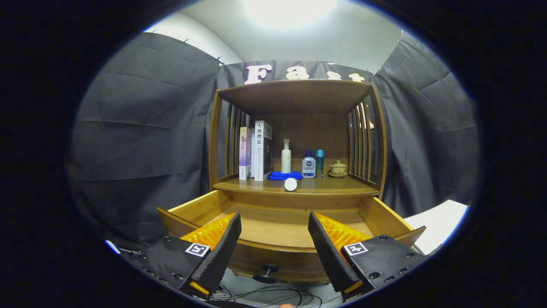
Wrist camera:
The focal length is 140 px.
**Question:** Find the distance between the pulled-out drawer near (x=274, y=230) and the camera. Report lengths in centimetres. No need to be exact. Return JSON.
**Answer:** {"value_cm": 34}

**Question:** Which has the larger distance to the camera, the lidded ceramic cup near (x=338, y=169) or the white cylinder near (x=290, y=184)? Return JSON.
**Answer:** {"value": "lidded ceramic cup"}

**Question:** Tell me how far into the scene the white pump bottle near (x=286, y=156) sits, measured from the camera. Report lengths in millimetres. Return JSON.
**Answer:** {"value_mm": 620}

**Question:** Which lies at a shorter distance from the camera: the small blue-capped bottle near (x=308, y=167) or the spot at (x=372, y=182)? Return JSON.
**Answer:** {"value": "spot at (x=372, y=182)"}

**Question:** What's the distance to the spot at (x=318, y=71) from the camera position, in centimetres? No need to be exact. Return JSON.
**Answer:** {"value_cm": 127}

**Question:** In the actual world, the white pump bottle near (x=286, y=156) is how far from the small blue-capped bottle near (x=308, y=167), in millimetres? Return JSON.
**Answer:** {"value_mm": 111}

